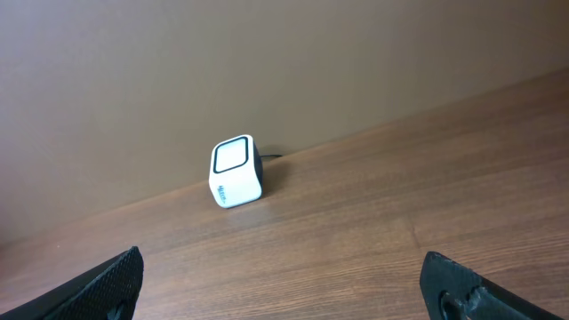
Query: How far does pixel (232, 68) sit from pixel (241, 236) in centimetres? Roughly is fine. Say it as you would aloud.
Result: thirty-three centimetres
Query: How far does pixel (274, 112) sit from pixel (508, 199) in centimetres? Roughly is fine. Say it as you would aloud.
Result: forty-two centimetres
Query: How far does pixel (276, 123) sit from pixel (211, 99) in centimetres? Roughly is fine. Say it as you would aloud.
Result: fourteen centimetres
